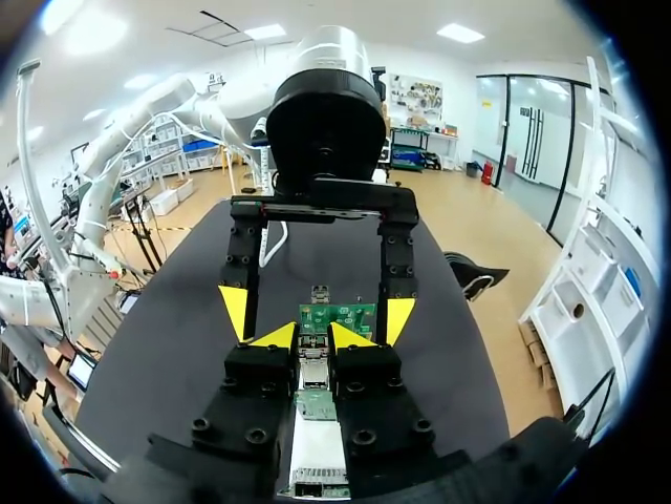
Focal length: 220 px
What distance separates the green card at (336, 316) from the camera? Reply in plain English.
Answer: 18.9 cm from the camera.
Compared with the module at (312, 368), is the point at (360, 96) closer to the camera? True or false?
Answer: true
What is the direct line distance between the green card at (336, 316) and the module at (312, 368)? Reply in plain English.
Answer: It's about 8.0 cm.
Please estimate how far the point at (178, 185) lies from the point at (415, 125). Reply in plain English.
Answer: roughly 405.2 cm
how far away is the point at (178, 185) from the camera in this shot
Reply in plain English.
Answer: 286.4 cm, roughly.
Hey, which is nearer the camera, the point at (145, 334) or the point at (185, 162)? Reply in plain English.
Answer: That's the point at (145, 334).
Tell me the distance from the viewpoint to the point at (405, 123). Reply in plain English.
Answer: Its depth is about 319.3 cm.
